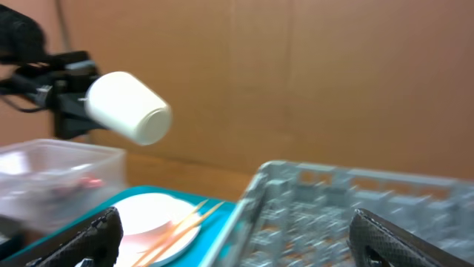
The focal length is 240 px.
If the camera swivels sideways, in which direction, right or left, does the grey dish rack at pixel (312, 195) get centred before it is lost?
right
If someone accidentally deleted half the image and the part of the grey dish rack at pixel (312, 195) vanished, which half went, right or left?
right
